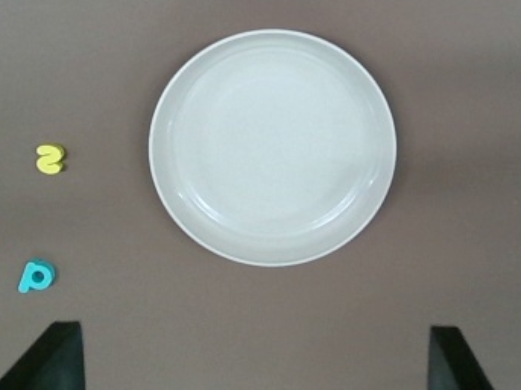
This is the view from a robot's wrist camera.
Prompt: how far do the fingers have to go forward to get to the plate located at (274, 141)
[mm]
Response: about 329 millimetres

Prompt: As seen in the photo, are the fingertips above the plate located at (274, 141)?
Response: no

